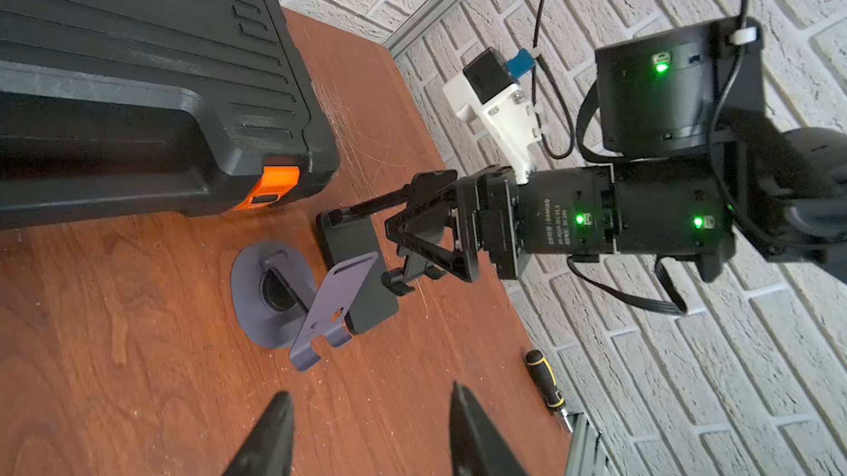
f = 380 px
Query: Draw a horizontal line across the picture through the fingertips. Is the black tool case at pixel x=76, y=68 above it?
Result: yes
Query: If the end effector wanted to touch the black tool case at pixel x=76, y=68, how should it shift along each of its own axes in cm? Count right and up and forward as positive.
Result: -16, 5, 14
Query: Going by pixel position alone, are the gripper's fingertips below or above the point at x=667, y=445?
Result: above
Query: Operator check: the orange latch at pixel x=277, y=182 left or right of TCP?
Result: left
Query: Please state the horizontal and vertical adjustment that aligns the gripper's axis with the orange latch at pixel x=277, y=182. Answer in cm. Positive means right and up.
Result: -7, -4
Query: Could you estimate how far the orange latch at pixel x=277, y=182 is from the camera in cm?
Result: 29
